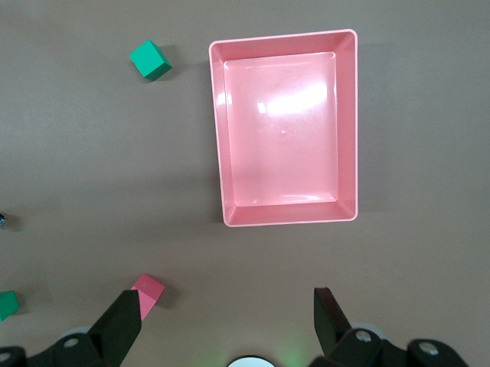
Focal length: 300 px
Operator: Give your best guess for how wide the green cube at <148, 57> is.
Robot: 5.2 cm
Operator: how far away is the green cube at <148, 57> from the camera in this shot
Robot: 53.5 cm
